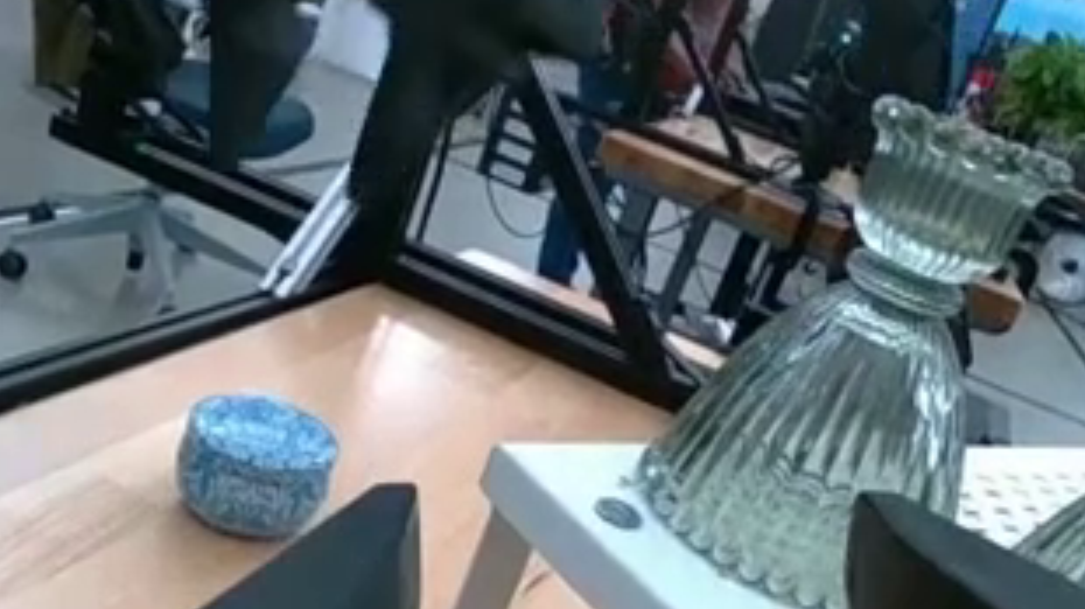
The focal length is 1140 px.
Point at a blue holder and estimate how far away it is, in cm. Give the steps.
Pixel: (253, 446)
Endpoints: (180, 446), (328, 487)
Span in the image = √((328 - 180)² + (487 - 446)²) = 154 px
Real span ≈ 6.0 cm
Depth = focal length × real span / span in the image = 1140 × 6.0 / 154 = 44.4 cm
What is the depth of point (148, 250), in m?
2.938
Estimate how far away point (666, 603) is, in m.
0.194
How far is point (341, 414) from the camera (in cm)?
59.4
